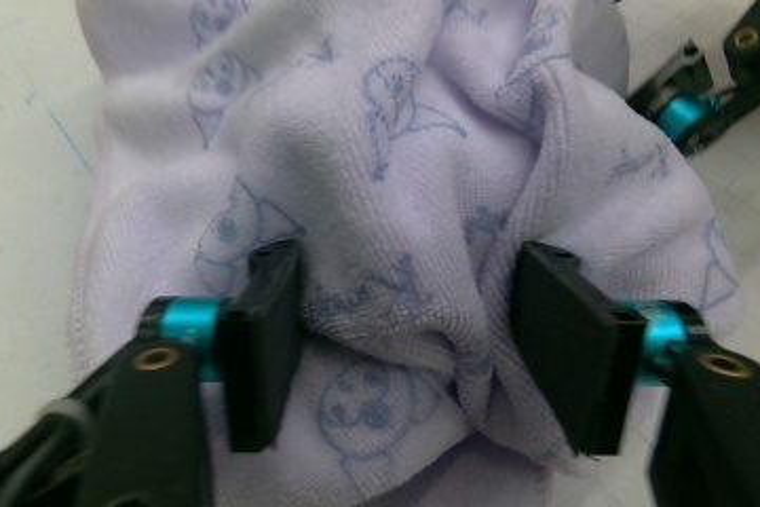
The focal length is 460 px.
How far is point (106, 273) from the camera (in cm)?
9.7
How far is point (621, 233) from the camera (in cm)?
9.3
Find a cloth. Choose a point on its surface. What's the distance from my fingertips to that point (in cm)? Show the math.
Where the fingertips would meet: pixel (402, 283), depth ≈ 11.4 cm
Cloth: pixel (410, 132), depth ≈ 9.2 cm
Forward = object depth − fingertip depth = 9.2 − 11.4 = -2.2 cm
Right of the fingertips ≈ 0.0 cm
Down from the fingertips ≈ -3.2 cm
Total distance = √(forward² + right² + down²) = √((-2.2)² + 0.0² + (-3.2)²) = 3.9 cm
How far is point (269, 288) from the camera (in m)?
0.08
